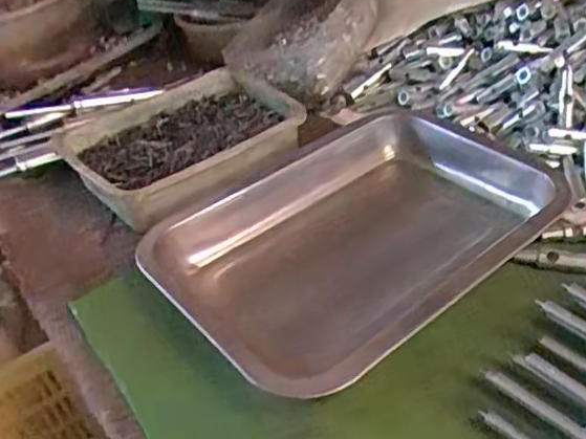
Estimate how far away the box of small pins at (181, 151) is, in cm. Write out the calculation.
Endpoints: (90, 191), (275, 87)
Real size ≈ 17.6 cm
Size in the image = √((275 - 90)² + (191 - 87)²) = 212 px
Focal length ≈ 630 px
Distance from the camera = focal length · real size / size in the image = 630 · 17.6 / 212 = 52.3 cm
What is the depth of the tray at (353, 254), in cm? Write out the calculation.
Endpoints: (246, 380), (531, 156)
Real size ≈ 25.6 cm
Size in the image = √((531 - 246)² + (380 - 156)²) = 362 px
Distance from the camera = focal length · real size / size in the image = 630 · 25.6 / 362 = 44.6 cm
